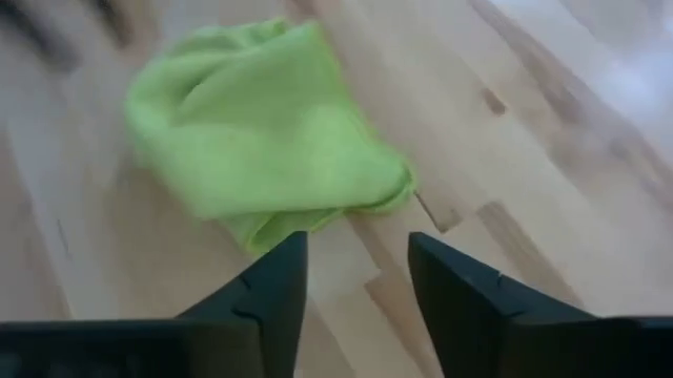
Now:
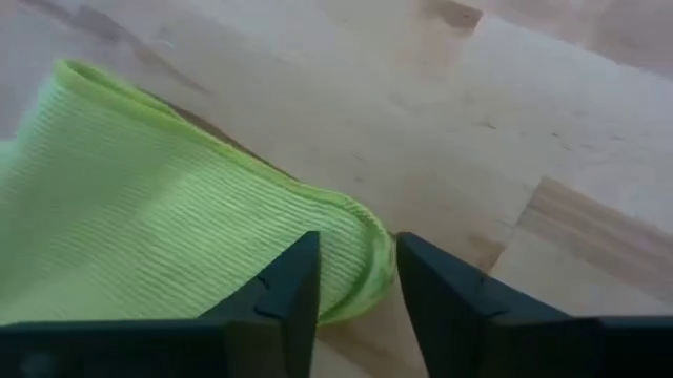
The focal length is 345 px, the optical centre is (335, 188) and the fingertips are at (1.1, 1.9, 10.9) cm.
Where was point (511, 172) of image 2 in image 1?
[485, 188]
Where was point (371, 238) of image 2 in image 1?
[408, 179]
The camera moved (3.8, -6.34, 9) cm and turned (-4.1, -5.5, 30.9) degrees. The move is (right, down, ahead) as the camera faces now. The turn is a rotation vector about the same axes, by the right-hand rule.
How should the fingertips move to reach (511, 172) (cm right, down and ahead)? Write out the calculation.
In image 1: (485, 188)
Lens distortion: small
Without the rotation = (485, 188) rotated by (4.1, 5.5, -30.9) degrees = (497, 73)
Disparity in y = 73 - 172 = -99 px
Pixels from centre = 73 - 188 = -115 px
Depth = (focal length × move down - pixels from centre × move ahead) / disparity = (345 × (-6.34) - (-115) × 9) / (-99) = (-2187.3 - (-1035)) / (-99) = -1152.3 / (-99) = 11.6 cm
Right of the camera = (x - centre x) × depth / focal length = (511 - 335) × 11.6 / 345 = 5.9 cm
Down from the camera = (y - centre y) × depth / focal length = (172 - 188) × 11.6 / 345 = -0.5 cm
Offset = (right, down, depth) - fingertips = (5.9, -0.5, 11.6) - (1.1, 1.9, 10.9) = (4.8, -2.4, 0.7) cm
Is that point where the fingertips would close? no
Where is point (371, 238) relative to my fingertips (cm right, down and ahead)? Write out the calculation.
In image 1: (408, 179)
Lens distortion: small
Without the rotation = (408, 179) rotated by (4.1, 5.5, -30.9) degrees = (420, 108)
Disparity in y = 108 - 238 = -130 px
Pixels from centre = 108 - 188 = -80 px
Depth = (focal length × move down - pixels from centre × move ahead) / disparity = (345 × (-6.34) - (-80) × 9) / (-130) = (-2187.3 - (-720)) / (-130) = -1467.3 / (-130) = 11.3 cm
Right of the camera = (x - centre x) × depth / focal length = (371 - 335) × 11.3 / 345 = 1.2 cm
Down from the camera = (y - centre y) × depth / focal length = (238 - 188) × 11.3 / 345 = 1.6 cm
Offset = (right, down, depth) - fingertips = (1.2, 1.6, 11.3) - (1.1, 1.9, 10.9) = (0.1, -0.3, 0.4) cm
Is that point where the fingertips would close? yes
